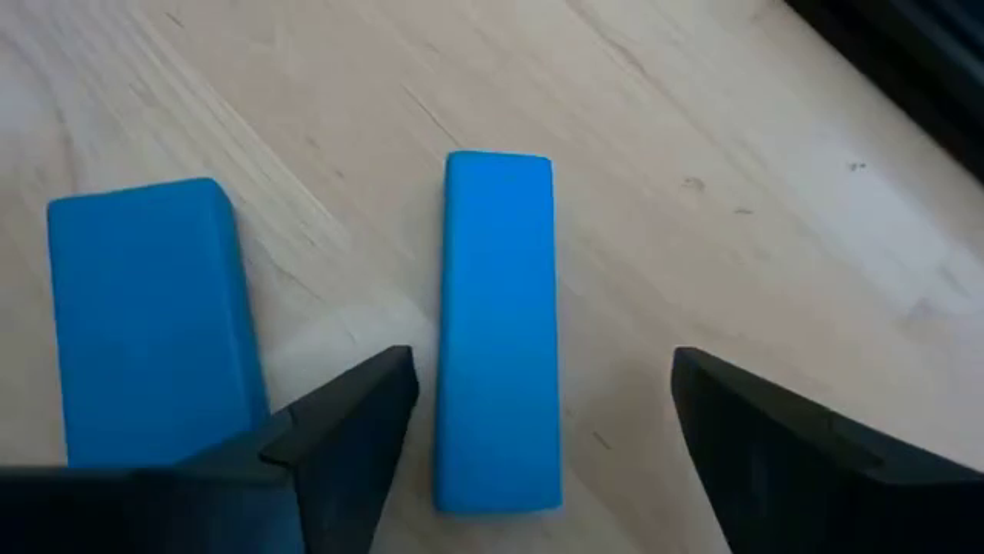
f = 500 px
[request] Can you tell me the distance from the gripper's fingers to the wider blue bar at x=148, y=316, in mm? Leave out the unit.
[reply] 76
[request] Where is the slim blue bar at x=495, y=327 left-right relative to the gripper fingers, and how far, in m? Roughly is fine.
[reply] 0.01 to the left
